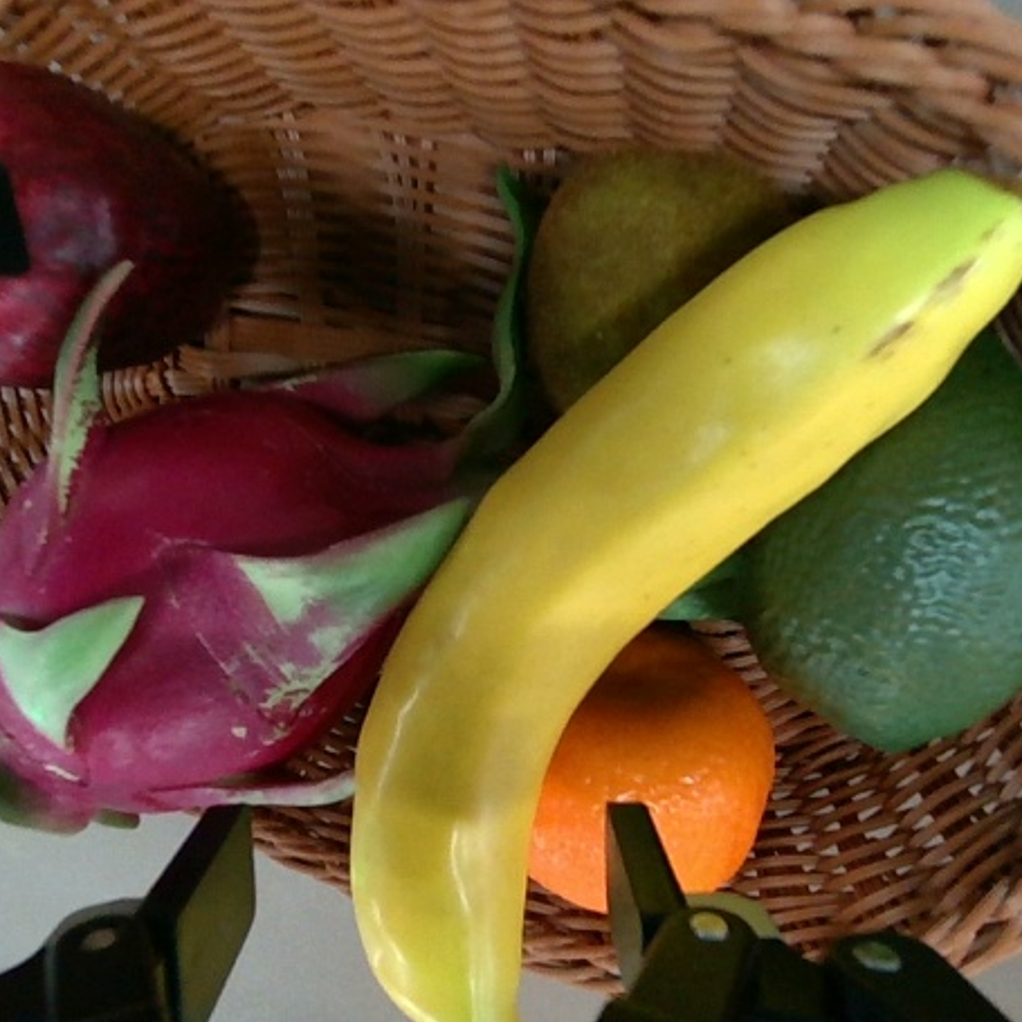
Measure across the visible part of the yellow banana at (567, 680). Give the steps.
Actual span ≈ 17.2 cm
Opposite edges: (378, 977), (879, 192)
Span in the image = √((879 - 378)² + (977 - 192)²) = 931 px
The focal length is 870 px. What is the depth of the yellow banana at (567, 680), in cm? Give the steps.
Depth = focal length · actual span / span in the image = 870 · 17.2 / 931 = 16.1 cm
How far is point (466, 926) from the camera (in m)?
0.168
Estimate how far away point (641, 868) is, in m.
0.130
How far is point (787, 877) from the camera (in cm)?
21.7
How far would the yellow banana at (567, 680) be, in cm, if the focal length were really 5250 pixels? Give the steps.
Depth = focal length · actual span / span in the image = 5250 · 17.2 / 931 = 97.0 cm
